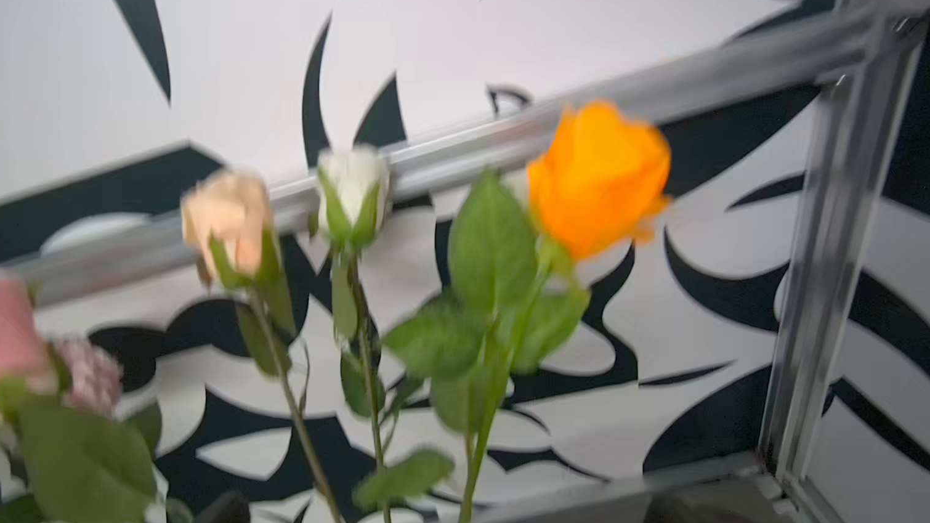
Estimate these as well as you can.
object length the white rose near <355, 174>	5.7 centimetres
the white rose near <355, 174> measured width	3.8 centimetres
